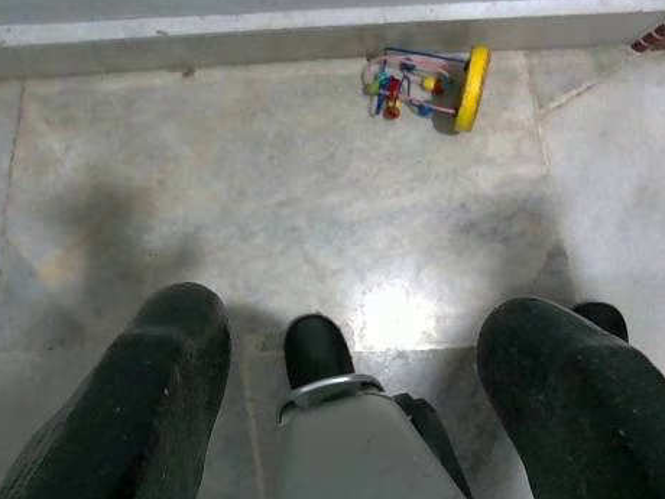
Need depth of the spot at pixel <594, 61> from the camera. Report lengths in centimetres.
69.1cm
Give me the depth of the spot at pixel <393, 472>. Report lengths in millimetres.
178mm
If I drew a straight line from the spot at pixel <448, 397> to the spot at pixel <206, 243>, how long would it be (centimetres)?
31.4cm
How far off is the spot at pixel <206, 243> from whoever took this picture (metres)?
0.645m
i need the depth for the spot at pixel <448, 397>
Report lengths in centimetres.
65.0cm
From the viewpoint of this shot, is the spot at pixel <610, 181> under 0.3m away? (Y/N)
N
